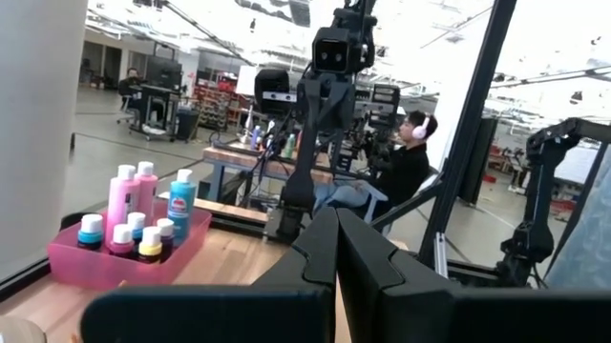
1. Looking at this photo, would you say the point at (547, 15) is nearer to the camera than the point at (126, 115)?
Yes
2. Estimate the camera's range to the point at (406, 146).
Approximately 2.10 metres
3. What depth does the camera see the point at (20, 256) at?
Approximately 0.26 metres
4. What's the depth to the point at (592, 192)?
Approximately 2.18 metres
5. What's the depth to the point at (430, 63)?
Approximately 4.78 metres
6. Give me the range from the camera to the point at (320, 86).
Approximately 0.38 metres
